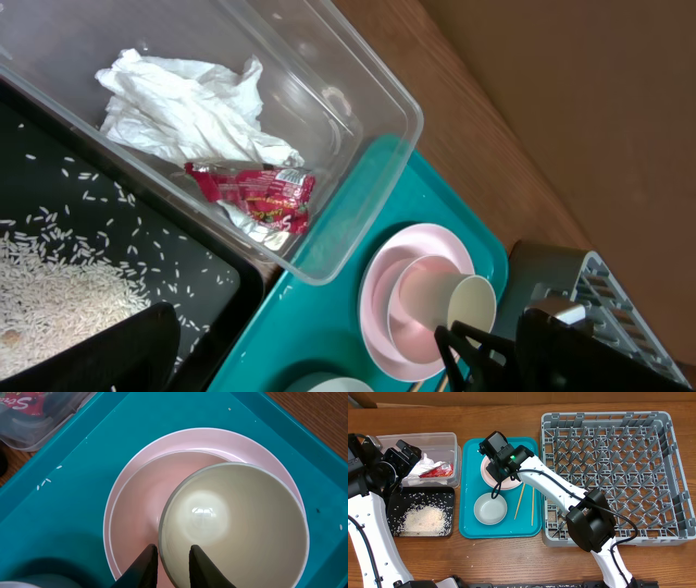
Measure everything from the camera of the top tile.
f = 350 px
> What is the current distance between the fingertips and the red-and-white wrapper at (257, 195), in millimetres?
221 mm
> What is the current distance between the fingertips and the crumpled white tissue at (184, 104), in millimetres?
242 mm
